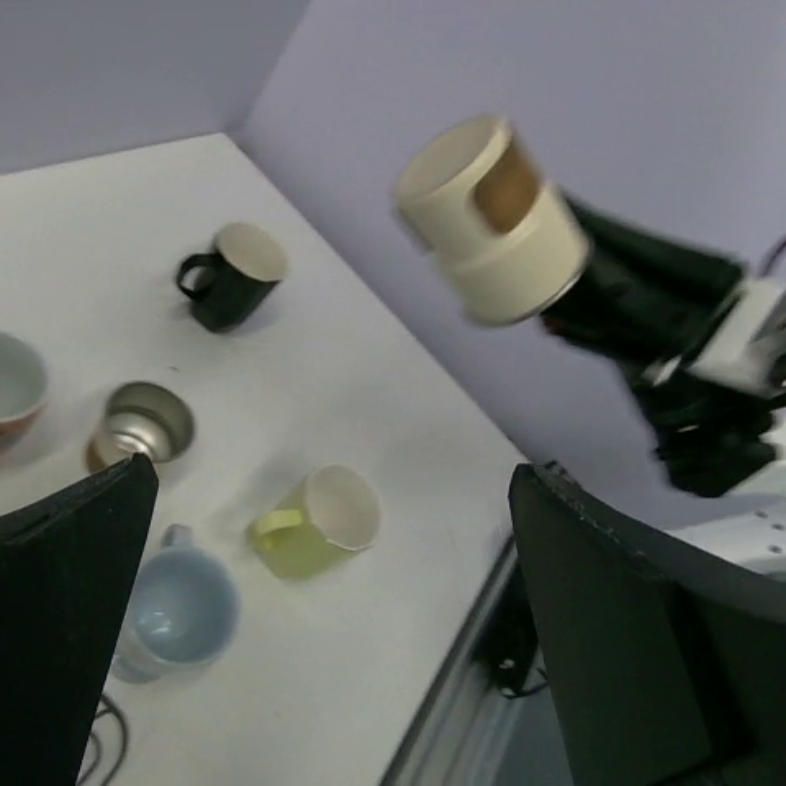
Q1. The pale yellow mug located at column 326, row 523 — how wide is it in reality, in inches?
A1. Approx. 2.8 in

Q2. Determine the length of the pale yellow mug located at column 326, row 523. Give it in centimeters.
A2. Approx. 12.0 cm

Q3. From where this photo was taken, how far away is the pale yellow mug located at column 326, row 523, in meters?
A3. Approx. 0.542 m

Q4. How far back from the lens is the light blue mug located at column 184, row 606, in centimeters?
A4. Approx. 50.5 cm

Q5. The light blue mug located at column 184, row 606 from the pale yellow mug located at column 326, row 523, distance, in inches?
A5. Approx. 5.2 in

